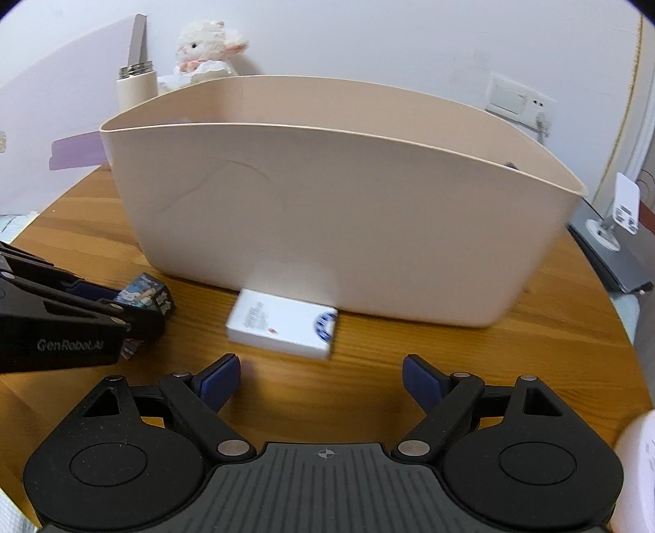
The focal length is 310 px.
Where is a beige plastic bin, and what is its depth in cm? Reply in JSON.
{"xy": [360, 197], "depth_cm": 12.5}
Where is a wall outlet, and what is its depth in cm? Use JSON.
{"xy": [512, 101], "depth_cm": 47.2}
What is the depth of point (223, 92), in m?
0.255
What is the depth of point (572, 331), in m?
0.203
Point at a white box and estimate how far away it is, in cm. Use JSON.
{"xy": [262, 321], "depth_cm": 17.1}
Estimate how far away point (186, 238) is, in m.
0.163
